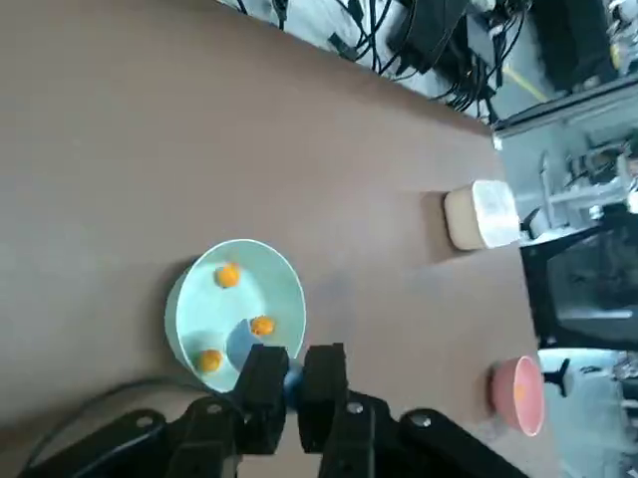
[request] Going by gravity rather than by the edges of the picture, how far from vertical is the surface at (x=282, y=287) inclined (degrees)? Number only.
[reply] 17
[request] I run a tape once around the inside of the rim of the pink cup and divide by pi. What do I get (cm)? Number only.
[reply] 12.8
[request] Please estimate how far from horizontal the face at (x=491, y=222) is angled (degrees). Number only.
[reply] 3
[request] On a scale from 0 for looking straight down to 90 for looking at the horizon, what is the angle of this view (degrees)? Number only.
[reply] 48
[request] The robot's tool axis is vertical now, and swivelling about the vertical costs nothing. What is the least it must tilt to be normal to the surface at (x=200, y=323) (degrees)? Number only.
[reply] 1
